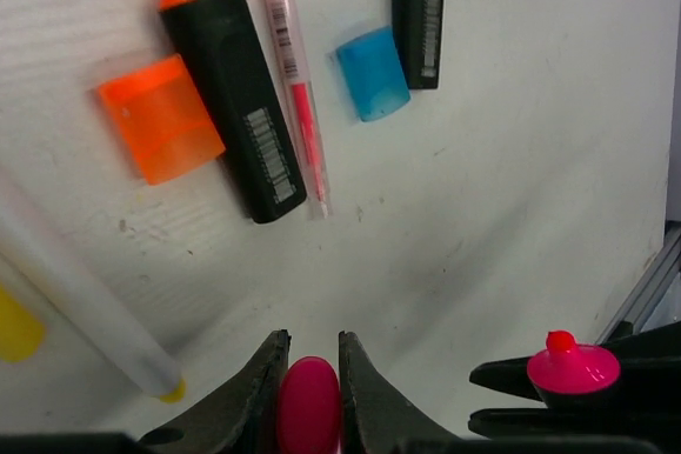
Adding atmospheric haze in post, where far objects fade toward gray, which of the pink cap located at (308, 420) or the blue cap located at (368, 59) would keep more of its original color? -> the pink cap
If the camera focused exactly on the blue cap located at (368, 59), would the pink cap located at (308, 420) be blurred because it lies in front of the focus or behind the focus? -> in front of the focus
